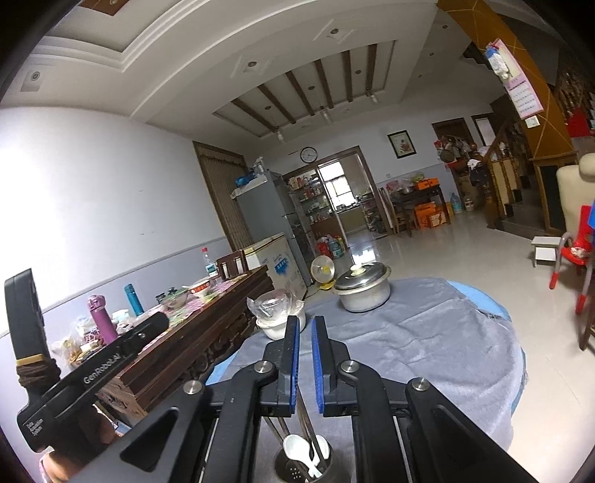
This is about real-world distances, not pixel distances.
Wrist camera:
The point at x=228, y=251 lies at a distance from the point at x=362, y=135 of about 3.73 meters.
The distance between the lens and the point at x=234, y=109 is 2.59 meters.
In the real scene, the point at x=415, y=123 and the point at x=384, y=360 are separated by 5.25 meters, point to point.
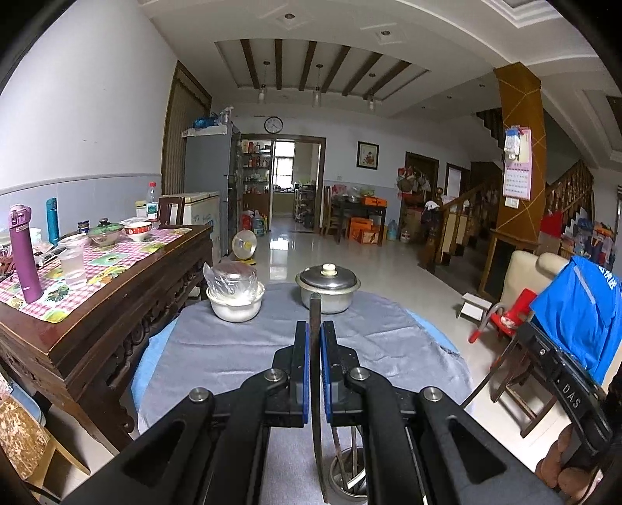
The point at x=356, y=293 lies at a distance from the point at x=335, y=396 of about 0.90 meters.
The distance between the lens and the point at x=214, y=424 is 0.06 meters.
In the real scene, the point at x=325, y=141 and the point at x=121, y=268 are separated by 4.81 meters, point to point.
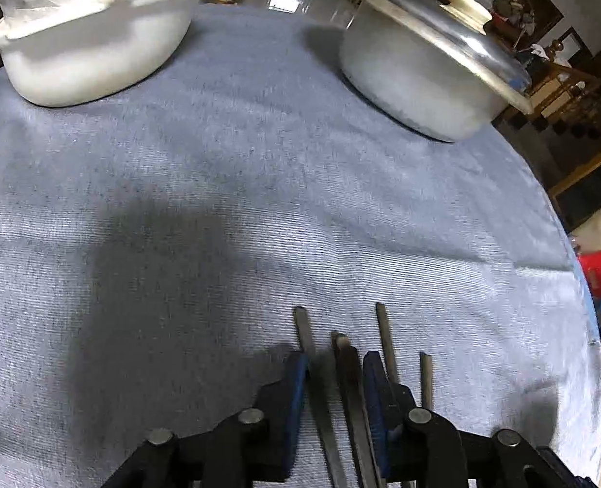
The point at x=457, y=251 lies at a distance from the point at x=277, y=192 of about 0.14 meters.
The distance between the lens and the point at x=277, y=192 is 0.17 meters.
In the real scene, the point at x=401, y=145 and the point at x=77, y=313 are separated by 0.26 meters, point to point.
